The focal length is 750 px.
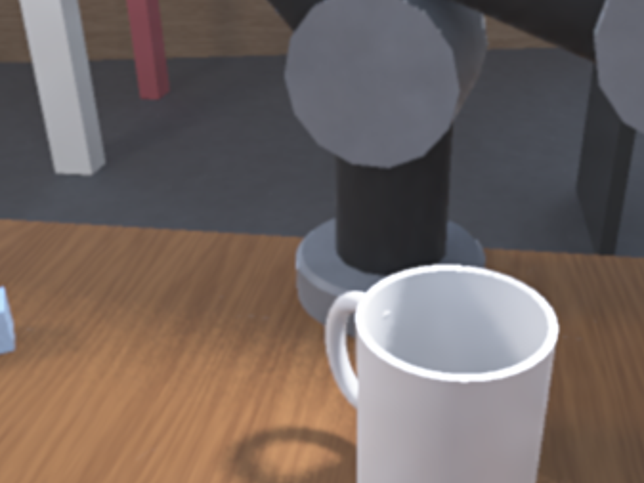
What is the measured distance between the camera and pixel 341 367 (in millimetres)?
393

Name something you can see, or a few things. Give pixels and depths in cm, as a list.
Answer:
- mug [446,428]: 29.6 cm

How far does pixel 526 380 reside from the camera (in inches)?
11.50

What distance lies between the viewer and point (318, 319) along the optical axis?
498mm

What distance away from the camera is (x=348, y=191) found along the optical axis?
0.47 metres

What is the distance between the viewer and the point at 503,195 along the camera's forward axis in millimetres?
2335

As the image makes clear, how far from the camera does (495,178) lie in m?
2.46

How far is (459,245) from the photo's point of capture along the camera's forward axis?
51.9 centimetres

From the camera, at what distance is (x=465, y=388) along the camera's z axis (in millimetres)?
285
